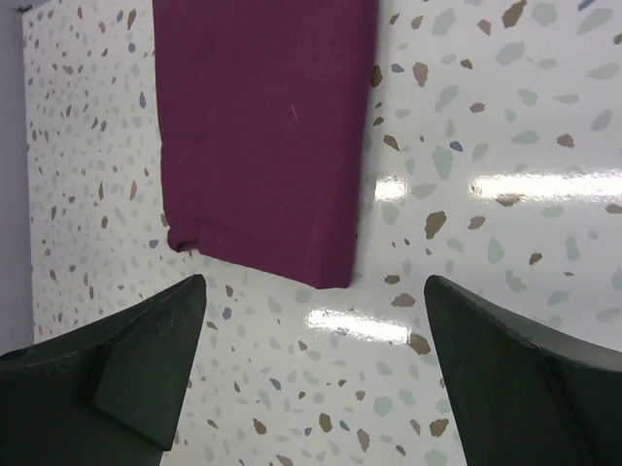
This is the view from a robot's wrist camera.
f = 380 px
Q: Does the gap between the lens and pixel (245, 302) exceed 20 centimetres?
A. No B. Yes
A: B
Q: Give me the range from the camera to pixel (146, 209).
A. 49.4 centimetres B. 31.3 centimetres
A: A
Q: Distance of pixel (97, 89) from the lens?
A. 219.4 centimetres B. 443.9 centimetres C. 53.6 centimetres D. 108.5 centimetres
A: C
